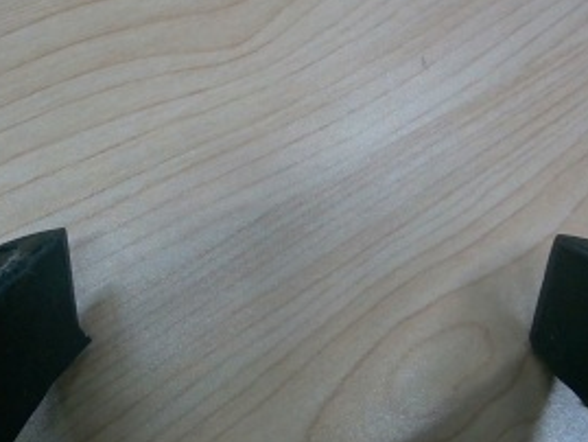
Could you work out the distance between pixel [401, 3] and pixel [530, 12] (centimetres)? Number only.
3.7
Could you work out the distance between pixel [33, 71] and pixel [64, 438] (centimetres)? Number only.
9.2
Could you work out the distance between pixel [532, 152] and pixel [245, 355] (centimetres)? Number only.
8.4
Depth estimate for pixel [532, 152], please. In centimetres, please. Number only.
12.0
How far is pixel [33, 71] from me, looking through this camera (centimetres)? Number only.
12.2
What depth does the camera see pixel [64, 438] at (centimetres)? Number only.
8.3
